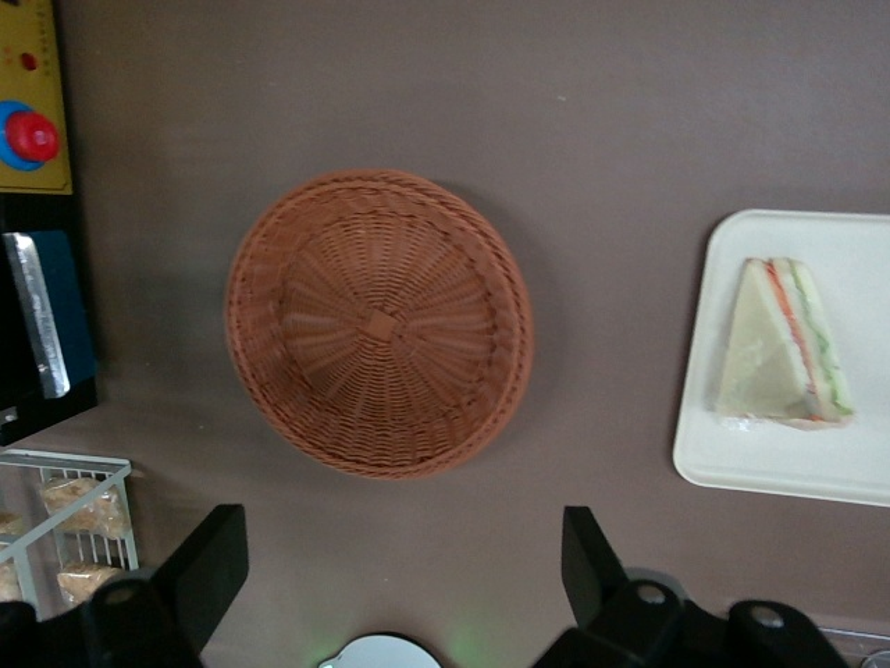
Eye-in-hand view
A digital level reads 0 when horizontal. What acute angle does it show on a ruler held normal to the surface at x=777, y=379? 76°
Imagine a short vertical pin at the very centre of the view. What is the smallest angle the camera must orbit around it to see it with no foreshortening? 72°
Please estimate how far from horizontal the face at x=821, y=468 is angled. 1°
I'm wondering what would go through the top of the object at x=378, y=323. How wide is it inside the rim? 10.8 inches
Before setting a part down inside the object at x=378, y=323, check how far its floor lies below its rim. 1.7 inches
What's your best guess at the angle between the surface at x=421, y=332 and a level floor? 1°
